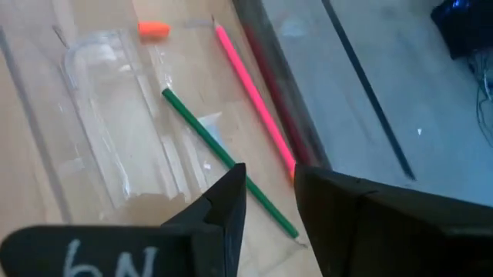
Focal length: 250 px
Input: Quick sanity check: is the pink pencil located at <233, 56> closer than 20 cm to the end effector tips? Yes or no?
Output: yes
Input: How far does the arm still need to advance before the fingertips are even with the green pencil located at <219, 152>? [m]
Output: 0.094 m
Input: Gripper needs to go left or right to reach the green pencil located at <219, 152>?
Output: left
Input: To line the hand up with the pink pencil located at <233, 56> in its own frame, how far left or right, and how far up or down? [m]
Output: left by 0.023 m and up by 0.043 m
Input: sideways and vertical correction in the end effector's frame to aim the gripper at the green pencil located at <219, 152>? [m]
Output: left by 0.032 m and down by 0.029 m
